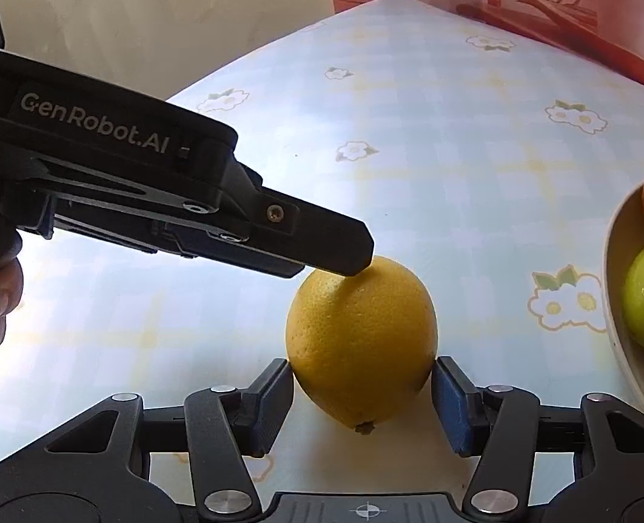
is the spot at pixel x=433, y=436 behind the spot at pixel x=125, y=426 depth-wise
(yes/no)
Yes
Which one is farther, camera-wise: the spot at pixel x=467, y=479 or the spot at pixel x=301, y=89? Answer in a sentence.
The spot at pixel x=301, y=89 is more distant.
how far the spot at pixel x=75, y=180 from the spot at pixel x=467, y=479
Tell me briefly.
Approximately 6.2 in.
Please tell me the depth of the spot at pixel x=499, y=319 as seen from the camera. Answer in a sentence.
The spot at pixel x=499, y=319 sits about 7.4 in away.
